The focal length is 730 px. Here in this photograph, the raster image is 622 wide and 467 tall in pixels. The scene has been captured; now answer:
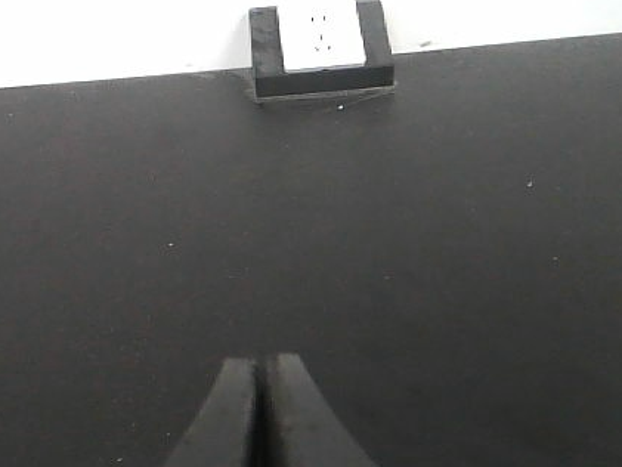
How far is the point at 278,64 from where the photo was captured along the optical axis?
29.86 inches

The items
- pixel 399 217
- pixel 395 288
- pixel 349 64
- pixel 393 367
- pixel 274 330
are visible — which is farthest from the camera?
pixel 349 64

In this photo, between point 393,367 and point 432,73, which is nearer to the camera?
point 393,367

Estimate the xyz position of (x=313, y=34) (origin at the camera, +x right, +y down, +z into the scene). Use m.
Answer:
(0.003, -0.210, 0.770)

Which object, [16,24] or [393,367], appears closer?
[393,367]

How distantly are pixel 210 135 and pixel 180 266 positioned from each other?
210 millimetres

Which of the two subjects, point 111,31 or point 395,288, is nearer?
point 395,288

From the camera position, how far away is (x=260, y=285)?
497 mm

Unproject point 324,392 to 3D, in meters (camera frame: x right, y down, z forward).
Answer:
(0.007, 0.090, 0.417)

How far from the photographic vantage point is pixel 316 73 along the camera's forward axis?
29.71 inches

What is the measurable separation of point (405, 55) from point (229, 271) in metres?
0.430

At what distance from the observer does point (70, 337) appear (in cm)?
45.8

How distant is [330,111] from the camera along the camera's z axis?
2.377 ft

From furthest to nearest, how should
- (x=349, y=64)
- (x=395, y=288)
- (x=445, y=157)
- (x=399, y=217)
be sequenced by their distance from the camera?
(x=349, y=64)
(x=445, y=157)
(x=399, y=217)
(x=395, y=288)

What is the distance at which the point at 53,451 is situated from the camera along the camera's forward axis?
15.13 inches

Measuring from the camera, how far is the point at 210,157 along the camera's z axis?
655 millimetres

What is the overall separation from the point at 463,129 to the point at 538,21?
24.6 cm

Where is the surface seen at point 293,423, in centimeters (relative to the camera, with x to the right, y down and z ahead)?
(-0.2, 2.4, 9.3)

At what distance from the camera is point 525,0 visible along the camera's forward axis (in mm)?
829

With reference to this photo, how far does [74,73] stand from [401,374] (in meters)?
0.560

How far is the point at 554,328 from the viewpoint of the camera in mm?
455

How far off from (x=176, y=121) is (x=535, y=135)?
337mm

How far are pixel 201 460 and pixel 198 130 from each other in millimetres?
636
